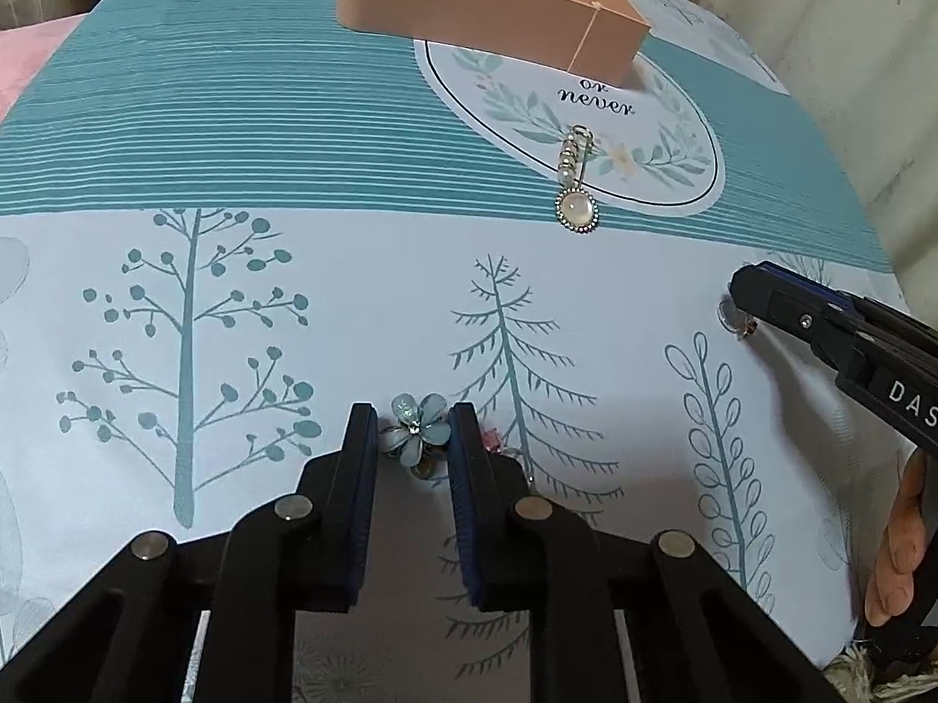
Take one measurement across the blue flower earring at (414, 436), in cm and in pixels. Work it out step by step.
Physical size ≈ 2.2 cm
Endpoints: (403, 465), (431, 394)
Size in pixels = sqrt((431 - 403)^2 + (465 - 394)^2) = 76 px
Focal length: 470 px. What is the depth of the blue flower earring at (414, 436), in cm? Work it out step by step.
Distance = focal length * physical size / size in pixels = 470 * 2.2 / 76 = 13.6 cm
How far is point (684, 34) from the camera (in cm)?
34.7
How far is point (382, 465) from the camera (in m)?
0.125
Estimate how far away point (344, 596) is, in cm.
6.0
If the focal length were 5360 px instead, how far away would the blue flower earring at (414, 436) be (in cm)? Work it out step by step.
Distance = focal length * physical size / size in pixels = 5360 * 2.2 / 76 = 155.2 cm
